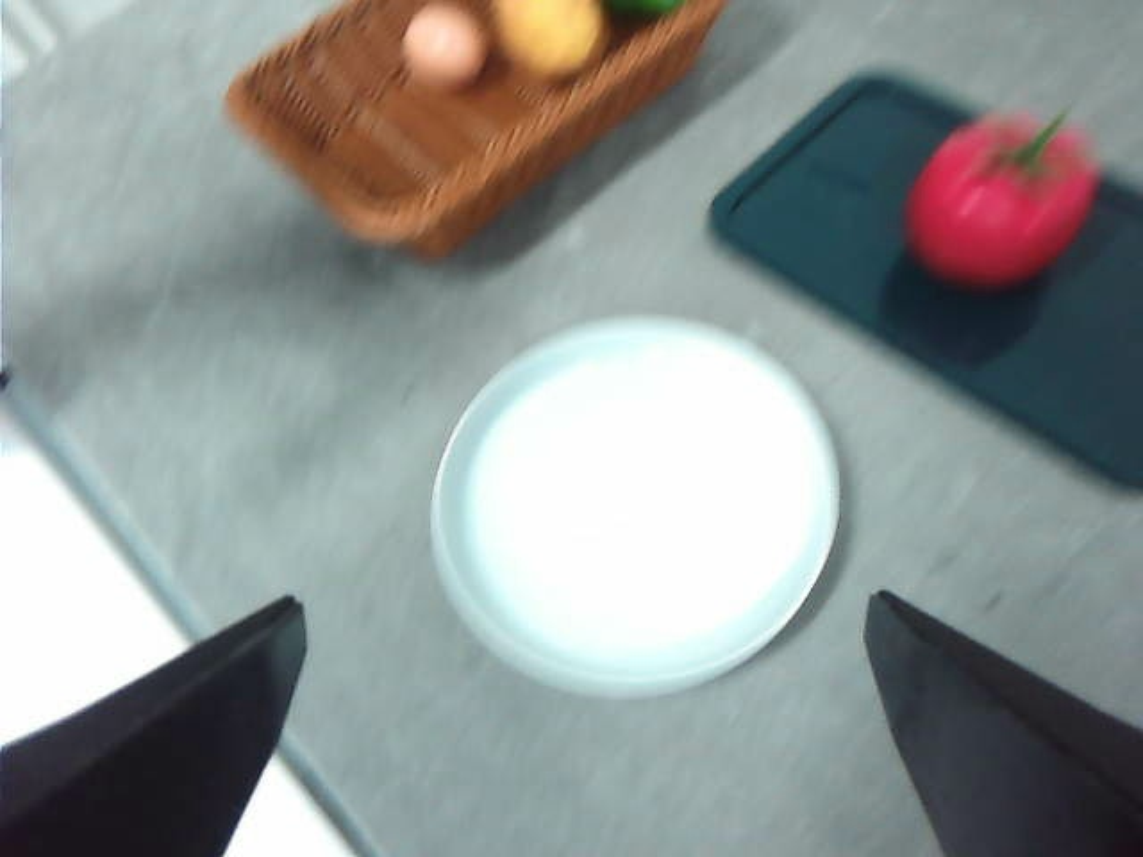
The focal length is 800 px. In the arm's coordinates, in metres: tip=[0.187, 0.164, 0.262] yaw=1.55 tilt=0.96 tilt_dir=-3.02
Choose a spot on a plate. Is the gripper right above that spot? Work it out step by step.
Plate: at (634, 504)
Where the gripper would land: (698, 821)
Error right in the picture: about -0.021 m
Error up in the picture: about 0.135 m
Picture right, in the arm's axes = (cos(yaw), sin(yaw)) = (cos(1.55), sin(1.55)) = (0.021, 1.000)
Picture up, in the arm's axes = (-sin(yaw), cos(yaw)) = (-1.000, 0.021)
Move = error right * picture right + error up * picture up = -0.021 * (0.021, 1.000) + 0.135 * (-1.000, 0.021) = (-0.135, -0.018) m
New position = tip + move = (0.187, 0.164) + (-0.135, -0.018) = (0.052, 0.146) m
Distance to move = sqrt((-0.135)^2 + (-0.018)^2) = 0.136 m
Lined up (within 0.02 m)? 0.136 >= 0.02, so no
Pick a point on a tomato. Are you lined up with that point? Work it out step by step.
Tomato: at (997, 202)
Where the gripper would land: (698, 821)
Error right in the picture: about 0.153 m
Error up in the picture: about 0.238 m
Picture right, in the arm's axes = (cos(yaw), sin(yaw)) = (cos(1.55), sin(1.55)) = (0.021, 1.000)
Picture up, in the arm's axes = (-sin(yaw), cos(yaw)) = (-1.000, 0.021)
Move = error right * picture right + error up * picture up = 0.153 * (0.021, 1.000) + 0.238 * (-1.000, 0.021) = (-0.235, 0.158) m
New position = tip + move = (0.187, 0.164) + (-0.235, 0.158) = (-0.048, 0.322) m
Distance to move = sqrt((-0.235)^2 + 0.158^2) = 0.283 m
Lined up (within 0.02 m)? 0.283 >= 0.02, so no
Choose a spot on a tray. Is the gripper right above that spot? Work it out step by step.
Tray: at (1072, 356)
Where the gripper would land: (698, 821)
Error right in the picture: about 0.190 m
Error up in the picture: about 0.196 m
Picture right, in the arm's axes = (cos(yaw), sin(yaw)) = (cos(1.55), sin(1.55)) = (0.021, 1.000)
Picture up, in the arm's axes = (-sin(yaw), cos(yaw)) = (-1.000, 0.021)
Move = error right * picture right + error up * picture up = 0.190 * (0.021, 1.000) + 0.196 * (-1.000, 0.021) = (-0.192, 0.194) m
New position = tip + move = (0.187, 0.164) + (-0.192, 0.194) = (-0.005, 0.358) m
Distance to move = sqrt((-0.192)^2 + 0.194^2) = 0.273 m
Lined up (within 0.02 m)? 0.273 >= 0.02, so no
